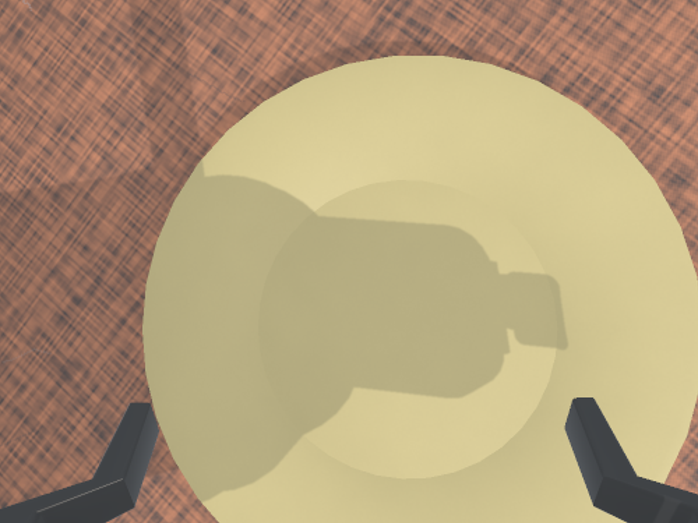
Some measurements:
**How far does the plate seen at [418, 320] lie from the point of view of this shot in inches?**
7.6 in

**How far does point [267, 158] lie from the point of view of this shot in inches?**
7.8 in

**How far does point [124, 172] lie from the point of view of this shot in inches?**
8.7 in

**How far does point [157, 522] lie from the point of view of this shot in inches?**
8.3 in

